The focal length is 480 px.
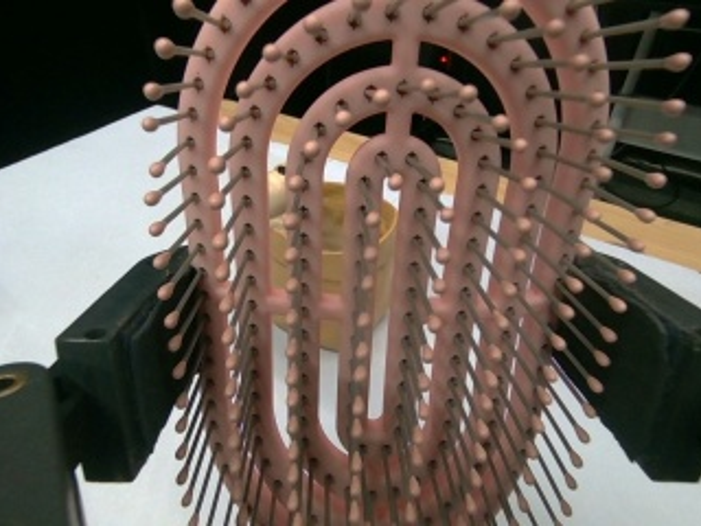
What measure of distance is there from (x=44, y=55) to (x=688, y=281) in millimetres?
1306

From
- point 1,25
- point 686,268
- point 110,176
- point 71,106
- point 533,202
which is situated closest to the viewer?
point 533,202

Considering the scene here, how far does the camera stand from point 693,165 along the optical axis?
1814mm

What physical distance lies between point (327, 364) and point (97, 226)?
0.244 meters

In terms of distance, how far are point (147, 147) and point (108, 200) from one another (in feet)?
0.343

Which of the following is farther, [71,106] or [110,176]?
[71,106]

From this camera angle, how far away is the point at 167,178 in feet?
1.493

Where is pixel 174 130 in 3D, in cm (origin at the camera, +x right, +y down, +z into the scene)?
(-20.2, -15.2, 53.8)

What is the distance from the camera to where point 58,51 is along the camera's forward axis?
1.107m

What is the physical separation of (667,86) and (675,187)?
548 mm

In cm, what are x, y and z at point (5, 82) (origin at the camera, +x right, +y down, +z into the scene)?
(-76.7, -40.2, 102.7)

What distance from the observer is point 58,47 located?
110.3 cm

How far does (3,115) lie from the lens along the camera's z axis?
1047mm

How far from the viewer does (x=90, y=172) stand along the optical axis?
463mm

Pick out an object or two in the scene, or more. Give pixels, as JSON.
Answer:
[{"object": "pink hairbrush", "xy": [388, 264]}]

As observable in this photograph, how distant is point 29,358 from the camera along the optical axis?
0.281 metres

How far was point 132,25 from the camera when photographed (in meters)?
1.250

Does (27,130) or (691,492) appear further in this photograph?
(27,130)
